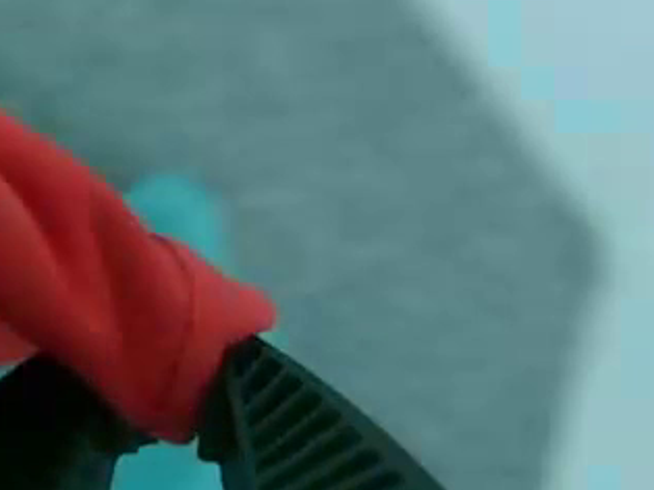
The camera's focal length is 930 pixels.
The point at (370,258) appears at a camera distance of 19.5 inches.
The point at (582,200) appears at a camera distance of 26.4 inches.
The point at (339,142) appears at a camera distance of 19.1 inches.
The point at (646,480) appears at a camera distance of 23.8 inches.
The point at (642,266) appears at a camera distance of 26.9 inches.
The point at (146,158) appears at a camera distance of 15.4 inches.
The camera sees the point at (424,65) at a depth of 21.6 inches.
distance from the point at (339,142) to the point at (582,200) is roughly 9.9 inches
